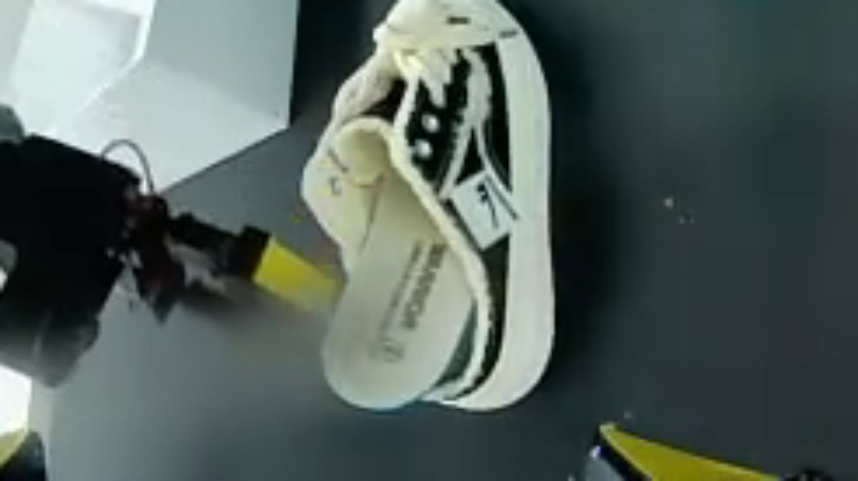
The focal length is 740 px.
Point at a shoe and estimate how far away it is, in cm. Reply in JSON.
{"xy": [437, 214], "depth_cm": 32.2}
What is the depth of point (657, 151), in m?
0.348
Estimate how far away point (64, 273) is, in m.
0.338
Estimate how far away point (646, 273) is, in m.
0.332
